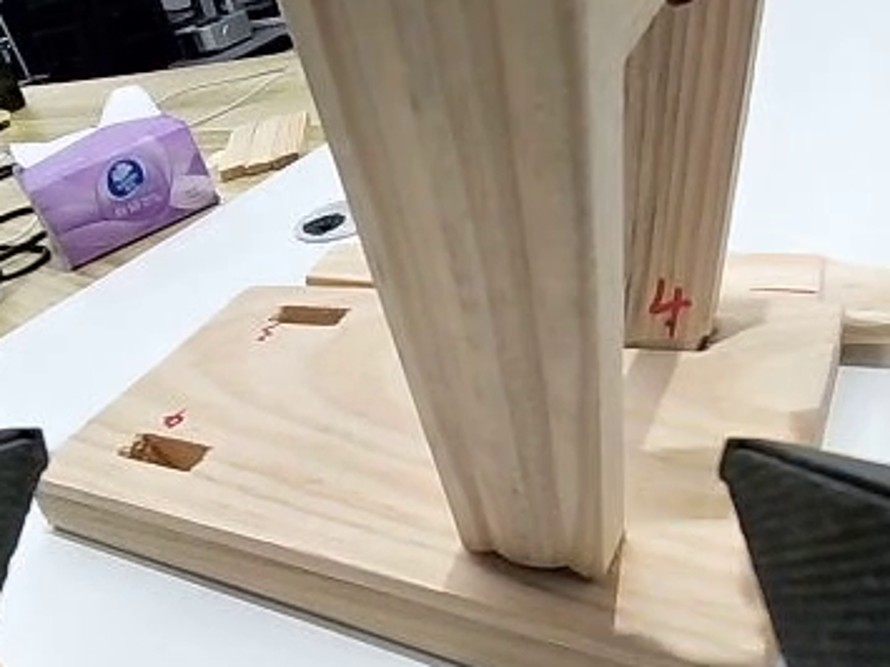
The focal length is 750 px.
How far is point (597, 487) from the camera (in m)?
0.13
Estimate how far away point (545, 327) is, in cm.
10.4
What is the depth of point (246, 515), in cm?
21.0
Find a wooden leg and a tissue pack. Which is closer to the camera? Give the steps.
Wooden leg: at (693, 63), depth ≈ 18.1 cm
Tissue pack: at (134, 176), depth ≈ 53.0 cm
Compare the depths: 18.1 < 53.0
Answer: wooden leg
